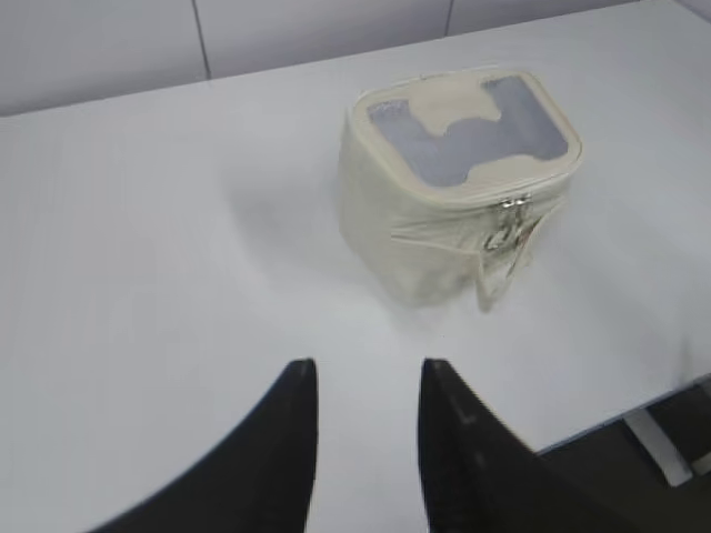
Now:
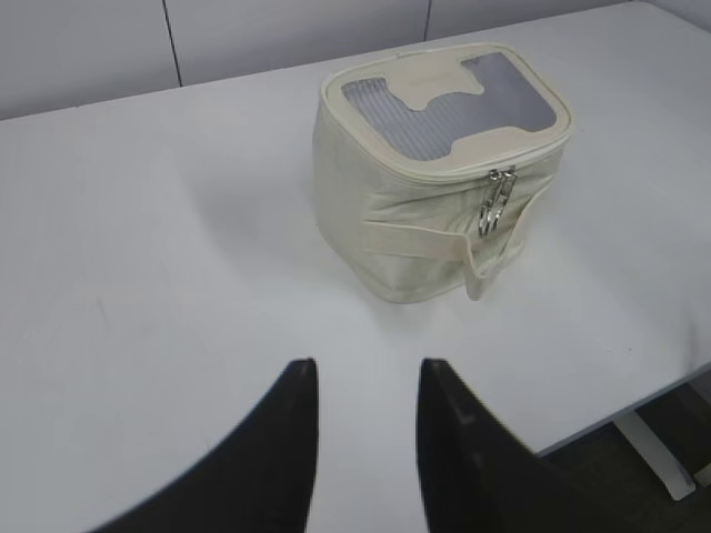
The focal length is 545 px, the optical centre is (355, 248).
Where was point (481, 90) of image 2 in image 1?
[498, 116]
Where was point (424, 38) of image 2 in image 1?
[446, 33]
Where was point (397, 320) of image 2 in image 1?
[411, 324]
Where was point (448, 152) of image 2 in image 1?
[464, 179]
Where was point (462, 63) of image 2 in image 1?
[482, 86]
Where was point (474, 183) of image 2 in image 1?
[488, 209]
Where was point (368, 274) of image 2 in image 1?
[385, 280]
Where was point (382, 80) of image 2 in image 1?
[405, 102]
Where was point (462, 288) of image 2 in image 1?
[474, 294]
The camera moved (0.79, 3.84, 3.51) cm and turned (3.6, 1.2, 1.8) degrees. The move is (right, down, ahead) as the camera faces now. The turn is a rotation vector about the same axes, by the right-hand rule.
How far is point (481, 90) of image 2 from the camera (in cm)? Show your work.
Match in image 1: (498, 116)
Lens distortion: small
Corrected for the turn = (498, 116) rotated by (-3.6, -1.2, -1.8) degrees = (480, 148)
Disparity in y = 148 − 90 = 58 px
Pixels from centre = 148 − 248 = -100 px
Depth = (focal length × move down − pixels from centre × move ahead) ÷ disparity = (545 × 3.84 − (-100) × 3.51) ÷ 58 = (2092.8 − (-351)) ÷ 58 = 2443.8 ÷ 58 = 42.1 cm
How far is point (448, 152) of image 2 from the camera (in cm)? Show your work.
Match in image 1: (464, 179)
Lens distortion: small
Corrected for the turn = (464, 179) rotated by (-3.6, -1.2, -1.8) degrees = (450, 211)
Disparity in y = 211 − 152 = 59 px
Pixels from centre = 211 − 248 = -37 px
Depth = (focal length × move down − pixels from centre × move ahead) ÷ disparity = (545 × 3.84 − (-37) × 3.51) ÷ 59 = (2092.8 − (-129.87)) ÷ 59 = 2222.67 ÷ 59 = 37.7 cm
